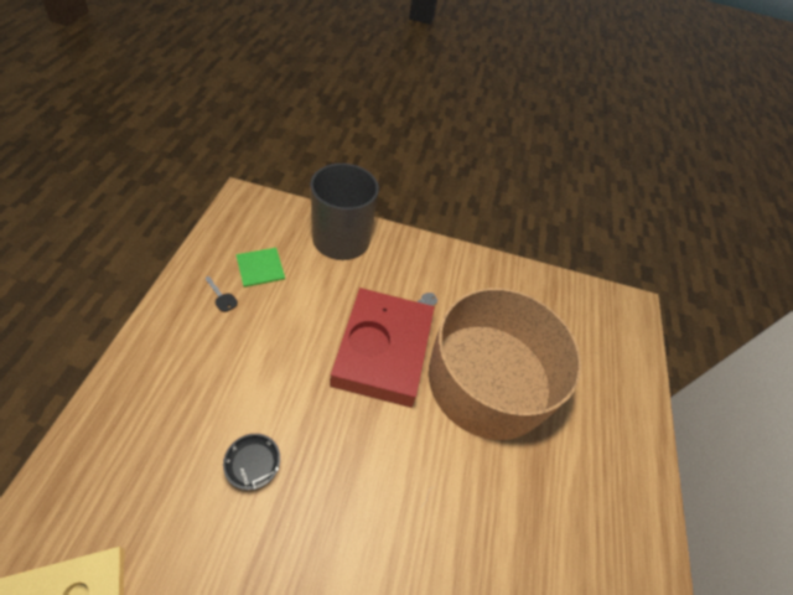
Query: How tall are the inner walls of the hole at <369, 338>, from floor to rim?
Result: 0.014 m.
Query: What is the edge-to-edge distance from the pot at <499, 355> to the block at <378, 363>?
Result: 0.007 m.
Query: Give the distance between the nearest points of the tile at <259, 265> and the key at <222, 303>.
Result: 0.016 m.
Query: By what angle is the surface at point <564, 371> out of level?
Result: 88°.
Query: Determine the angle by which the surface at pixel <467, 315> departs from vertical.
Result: 3°.
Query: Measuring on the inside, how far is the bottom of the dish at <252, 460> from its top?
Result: 0.010 m.
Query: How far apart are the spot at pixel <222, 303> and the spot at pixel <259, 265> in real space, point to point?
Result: 0.067 m.
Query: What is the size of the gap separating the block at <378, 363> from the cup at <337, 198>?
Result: 0.065 m.
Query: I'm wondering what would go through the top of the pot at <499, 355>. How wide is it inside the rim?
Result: 0.142 m.
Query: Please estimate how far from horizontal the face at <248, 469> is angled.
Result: 0°.
